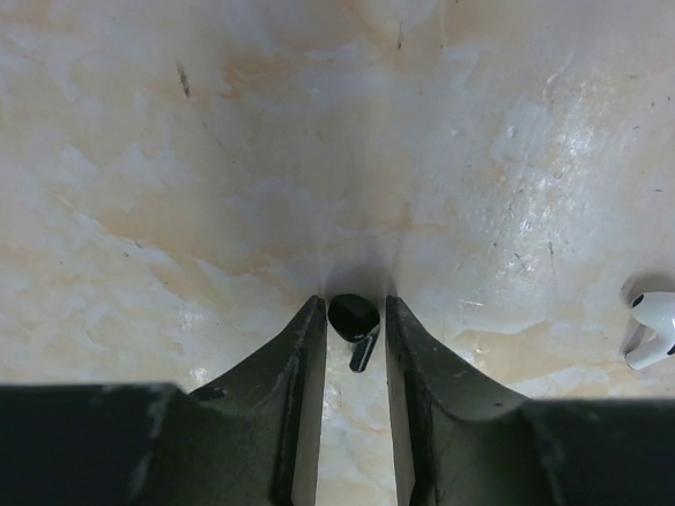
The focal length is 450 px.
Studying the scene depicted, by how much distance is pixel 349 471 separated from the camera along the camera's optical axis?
201 millimetres

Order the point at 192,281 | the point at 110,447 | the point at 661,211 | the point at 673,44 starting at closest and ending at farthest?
the point at 110,447, the point at 673,44, the point at 661,211, the point at 192,281

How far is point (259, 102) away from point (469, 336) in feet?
0.332

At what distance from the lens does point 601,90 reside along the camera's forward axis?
0.109m

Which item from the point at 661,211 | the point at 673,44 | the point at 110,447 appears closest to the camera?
the point at 110,447

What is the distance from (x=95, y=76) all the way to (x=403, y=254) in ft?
0.325

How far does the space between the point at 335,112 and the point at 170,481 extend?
0.328 feet

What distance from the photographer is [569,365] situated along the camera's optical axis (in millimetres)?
156

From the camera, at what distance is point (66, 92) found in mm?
124

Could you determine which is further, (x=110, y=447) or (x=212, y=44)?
(x=212, y=44)

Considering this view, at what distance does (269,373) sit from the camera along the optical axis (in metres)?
0.086

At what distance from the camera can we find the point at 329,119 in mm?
120

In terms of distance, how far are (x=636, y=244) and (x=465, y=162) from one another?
0.058 meters

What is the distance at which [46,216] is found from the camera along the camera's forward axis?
0.146 meters

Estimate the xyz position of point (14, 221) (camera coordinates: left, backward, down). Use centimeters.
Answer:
(10.5, -14.9, -1.0)

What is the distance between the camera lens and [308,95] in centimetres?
11.8

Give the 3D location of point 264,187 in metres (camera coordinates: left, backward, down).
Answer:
(0.021, -0.133, -0.019)

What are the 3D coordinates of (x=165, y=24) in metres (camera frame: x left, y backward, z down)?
(0.043, -0.113, -0.057)

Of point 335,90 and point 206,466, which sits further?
point 335,90

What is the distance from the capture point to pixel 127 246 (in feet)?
0.489

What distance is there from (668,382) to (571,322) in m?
0.048

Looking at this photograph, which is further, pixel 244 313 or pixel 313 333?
pixel 244 313

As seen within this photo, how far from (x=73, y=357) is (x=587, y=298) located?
0.190m
